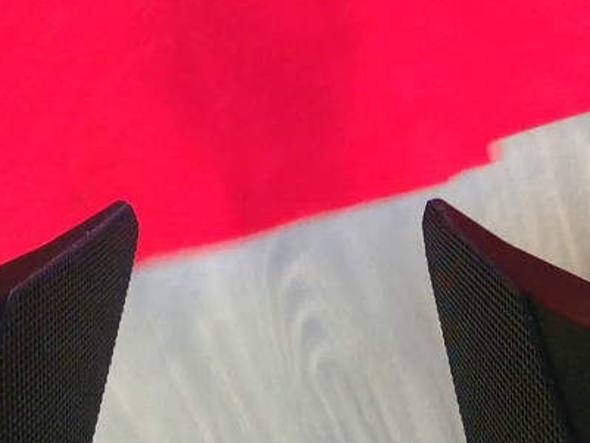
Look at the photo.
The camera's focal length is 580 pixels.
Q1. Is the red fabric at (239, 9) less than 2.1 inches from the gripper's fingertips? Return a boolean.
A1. false

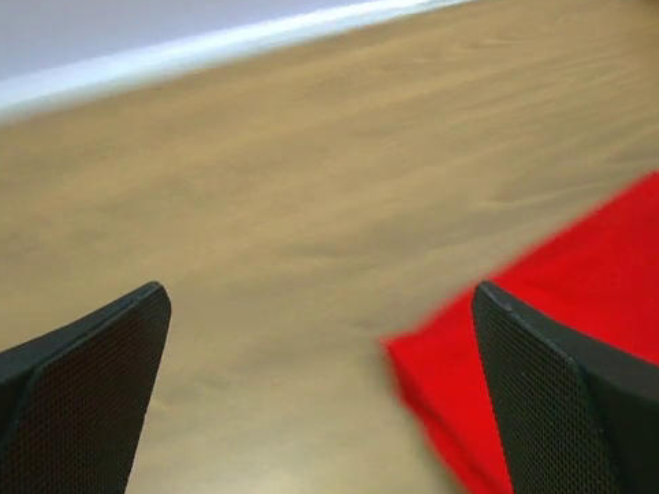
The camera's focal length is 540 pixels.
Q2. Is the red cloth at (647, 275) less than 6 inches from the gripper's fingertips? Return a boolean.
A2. false

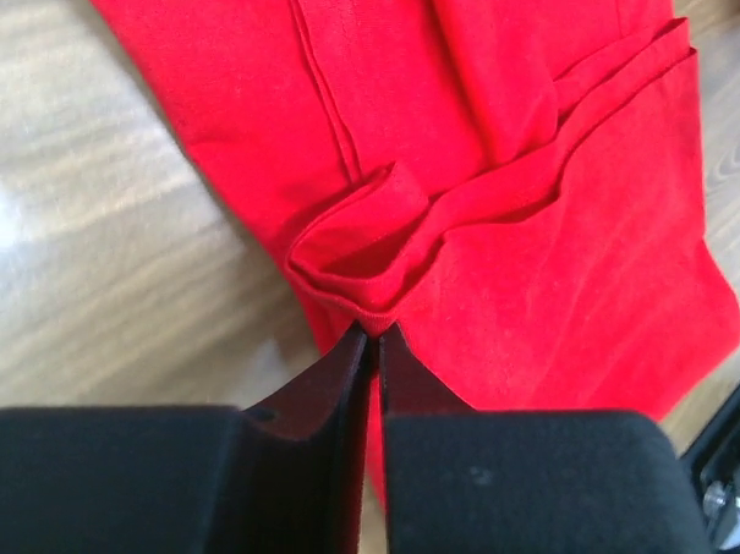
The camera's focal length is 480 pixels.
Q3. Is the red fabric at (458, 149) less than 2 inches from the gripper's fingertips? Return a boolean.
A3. false

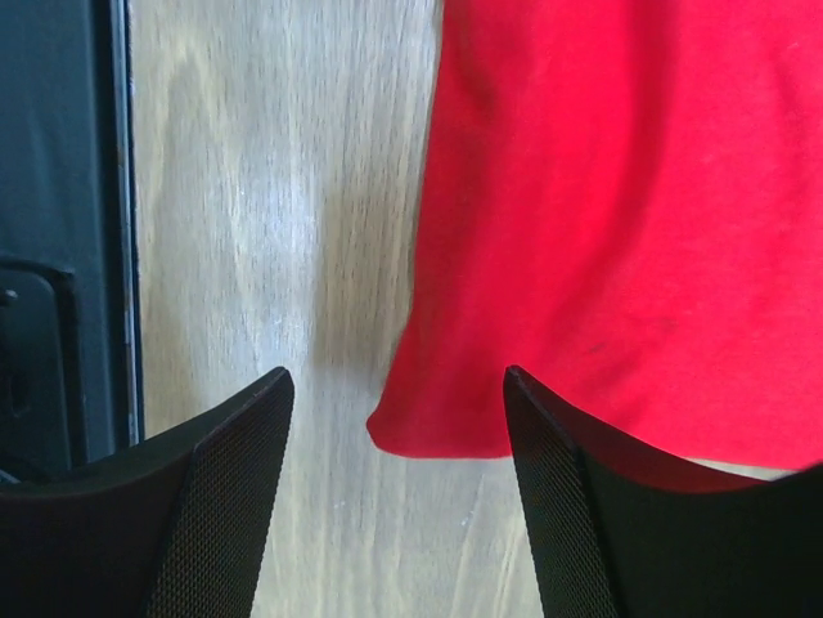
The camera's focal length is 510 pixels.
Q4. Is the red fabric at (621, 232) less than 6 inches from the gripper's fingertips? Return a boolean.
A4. true

